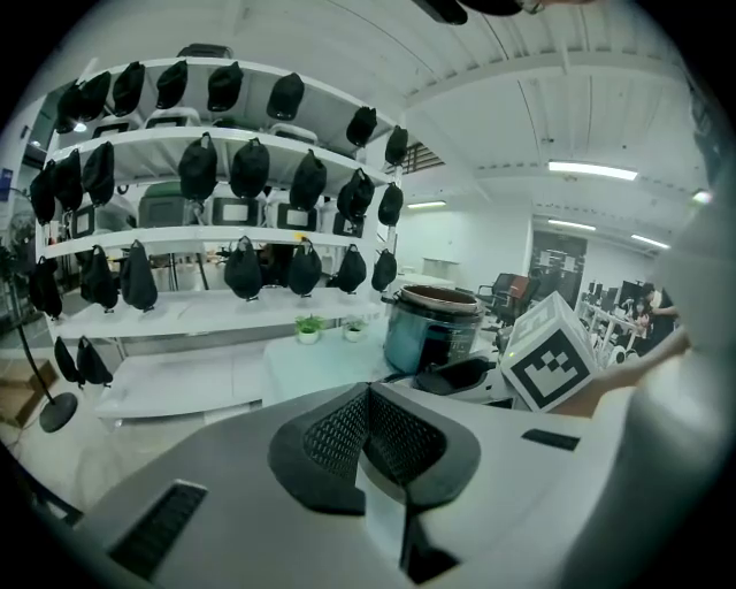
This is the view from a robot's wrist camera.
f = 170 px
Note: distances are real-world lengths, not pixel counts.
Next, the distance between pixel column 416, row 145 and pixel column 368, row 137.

It's about 3.9 m.

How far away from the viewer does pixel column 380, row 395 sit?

Maybe 0.1 m.

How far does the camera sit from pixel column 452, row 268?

Around 4.1 m.

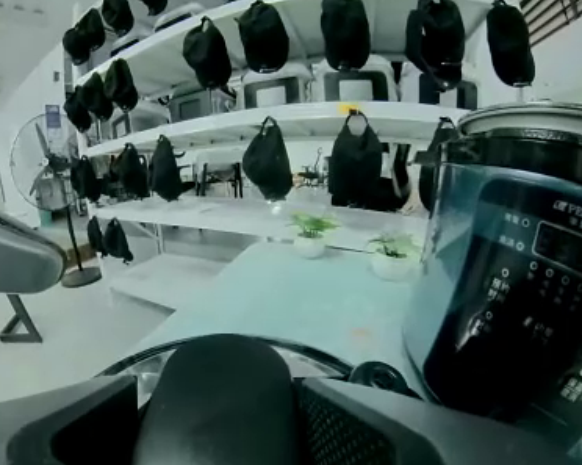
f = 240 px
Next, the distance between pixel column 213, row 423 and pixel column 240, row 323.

It's about 0.2 m.

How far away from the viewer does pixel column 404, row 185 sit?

Maybe 1.6 m.

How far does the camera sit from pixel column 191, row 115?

Around 1.0 m.

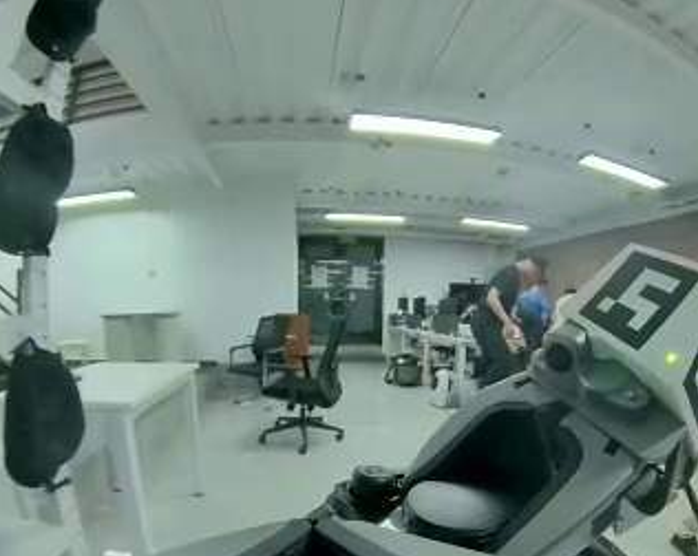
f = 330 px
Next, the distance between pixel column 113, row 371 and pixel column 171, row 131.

It's about 2.3 m.

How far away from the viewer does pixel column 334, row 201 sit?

Maybe 4.9 m.

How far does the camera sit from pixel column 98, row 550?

Around 1.0 m.

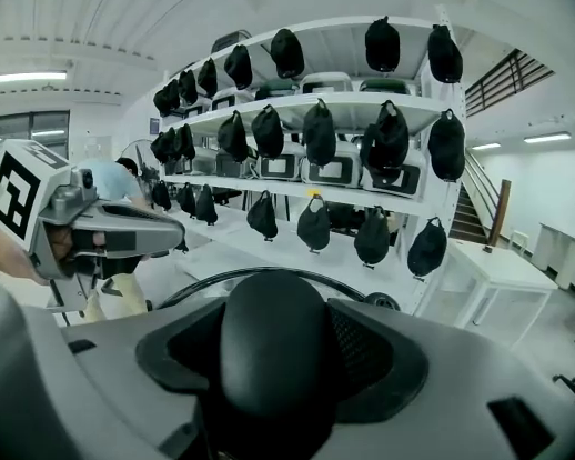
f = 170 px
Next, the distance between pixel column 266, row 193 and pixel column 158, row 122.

It's about 4.9 m.

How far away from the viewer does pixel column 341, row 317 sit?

Maybe 0.1 m.

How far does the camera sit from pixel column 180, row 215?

Around 1.4 m.

